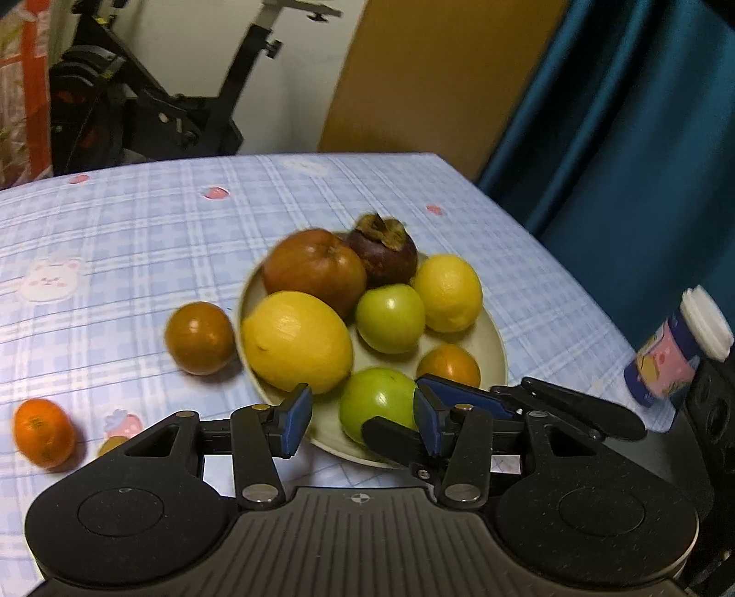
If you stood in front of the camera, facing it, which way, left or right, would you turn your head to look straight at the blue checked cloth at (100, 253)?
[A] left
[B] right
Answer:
[B]
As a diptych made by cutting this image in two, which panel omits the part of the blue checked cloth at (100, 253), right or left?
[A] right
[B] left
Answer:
[A]
